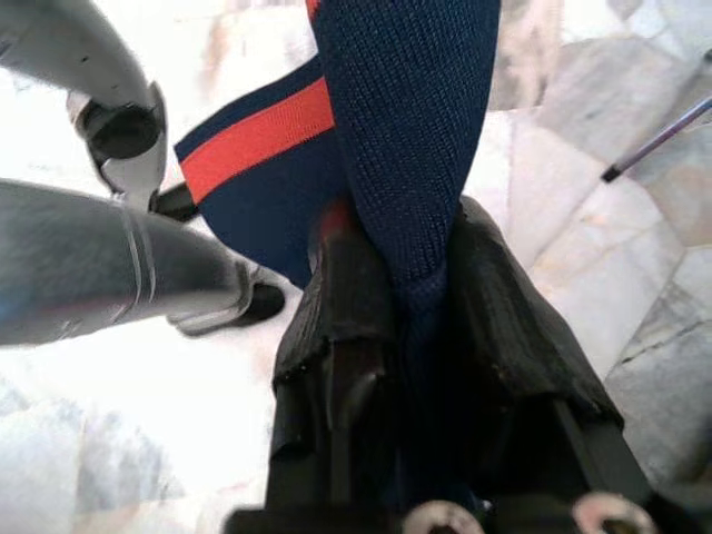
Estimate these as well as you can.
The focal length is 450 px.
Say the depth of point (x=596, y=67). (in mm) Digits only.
967
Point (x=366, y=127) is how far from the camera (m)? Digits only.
0.063
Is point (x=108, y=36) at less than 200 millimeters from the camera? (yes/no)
No.
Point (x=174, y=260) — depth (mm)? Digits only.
343
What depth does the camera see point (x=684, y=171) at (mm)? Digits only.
951
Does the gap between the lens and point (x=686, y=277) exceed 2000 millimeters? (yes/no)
No.
